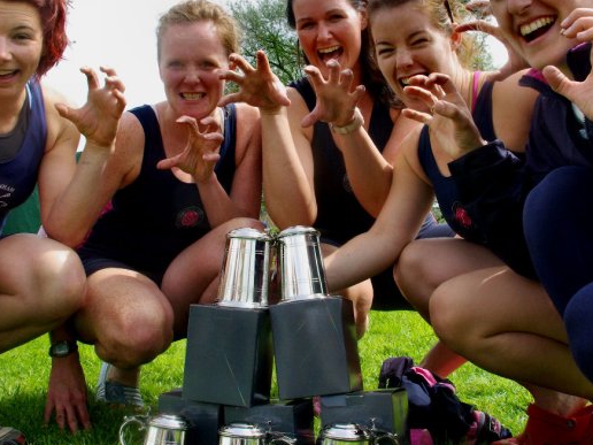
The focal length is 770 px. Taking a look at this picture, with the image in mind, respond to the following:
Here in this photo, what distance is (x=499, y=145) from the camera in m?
2.47

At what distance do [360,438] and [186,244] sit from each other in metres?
1.62

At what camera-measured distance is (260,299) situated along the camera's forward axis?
8.25ft

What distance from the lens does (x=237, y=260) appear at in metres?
2.54

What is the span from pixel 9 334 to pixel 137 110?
1.16m

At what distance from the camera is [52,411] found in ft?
10.6

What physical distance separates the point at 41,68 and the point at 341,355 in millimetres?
1949

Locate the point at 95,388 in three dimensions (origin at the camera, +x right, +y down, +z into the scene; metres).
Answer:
(-1.02, 0.84, 3.92)

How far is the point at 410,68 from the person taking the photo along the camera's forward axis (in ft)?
10.6

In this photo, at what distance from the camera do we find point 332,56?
377 cm

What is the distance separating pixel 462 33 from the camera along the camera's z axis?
329 centimetres

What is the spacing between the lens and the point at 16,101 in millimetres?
3203

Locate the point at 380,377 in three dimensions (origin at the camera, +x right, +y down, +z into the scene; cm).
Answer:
(32, 60, 300)

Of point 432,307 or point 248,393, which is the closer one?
point 248,393

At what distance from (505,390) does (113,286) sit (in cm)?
202

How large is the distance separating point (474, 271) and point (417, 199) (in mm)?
483

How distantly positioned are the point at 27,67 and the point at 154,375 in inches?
79.3

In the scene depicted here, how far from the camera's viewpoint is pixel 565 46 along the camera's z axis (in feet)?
7.58

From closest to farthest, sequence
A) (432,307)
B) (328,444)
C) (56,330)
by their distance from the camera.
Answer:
(328,444), (432,307), (56,330)

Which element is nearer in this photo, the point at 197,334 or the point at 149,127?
the point at 197,334

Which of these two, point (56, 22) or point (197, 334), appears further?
point (56, 22)

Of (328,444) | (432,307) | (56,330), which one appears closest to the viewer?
(328,444)

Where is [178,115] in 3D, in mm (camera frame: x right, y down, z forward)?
(-541, -491, 3509)
